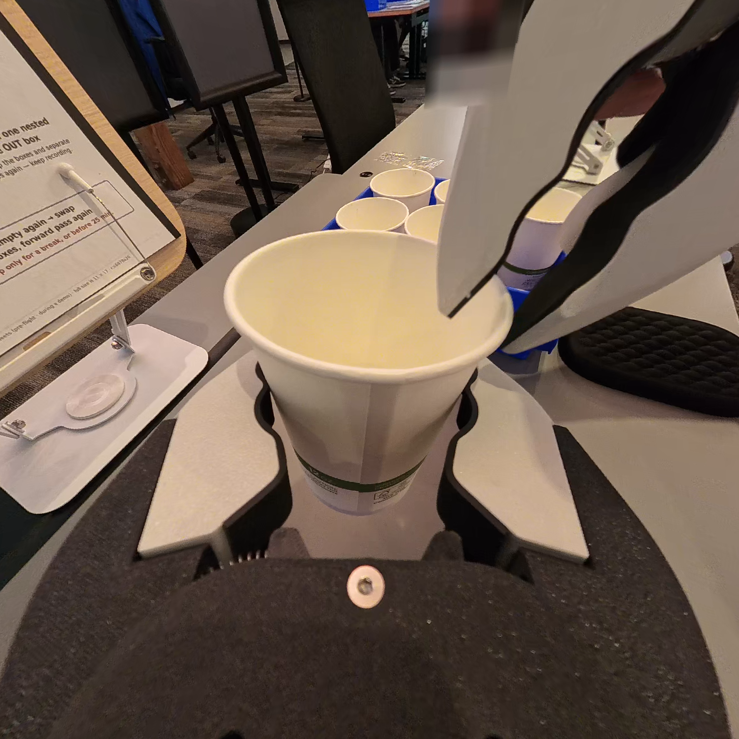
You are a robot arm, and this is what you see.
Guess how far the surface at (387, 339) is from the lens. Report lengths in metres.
0.149 metres
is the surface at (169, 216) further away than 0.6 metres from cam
no
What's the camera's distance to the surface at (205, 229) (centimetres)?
210.5 centimetres
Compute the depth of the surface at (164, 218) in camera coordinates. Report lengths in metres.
0.307 metres
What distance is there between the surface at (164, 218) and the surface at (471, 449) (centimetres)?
36.5 centimetres
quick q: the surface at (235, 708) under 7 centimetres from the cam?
yes
